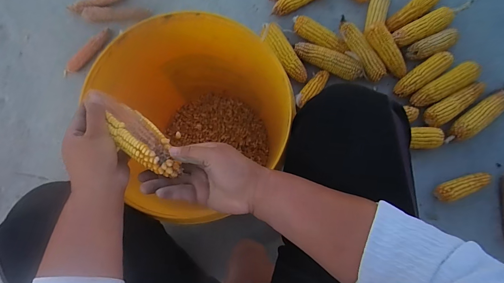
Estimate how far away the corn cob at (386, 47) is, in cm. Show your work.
Endpoints: (371, 25), (404, 76)
Physical span ≈ 15.0 cm
Span in the image = √((404 - 371)² + (76 - 25)²) = 61 px
Focal length ≈ 300 px
Depth = focal length · physical span / span in the image = 300 · 15.0 / 61 = 73.8 cm
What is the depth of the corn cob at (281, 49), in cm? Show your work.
Endpoints: (265, 23), (303, 82)
Physical span ≈ 18.2 cm
Span in the image = √((303 - 265)² + (82 - 23)²) = 70 px
Depth = focal length · physical span / span in the image = 300 · 18.2 / 70 = 78.0 cm
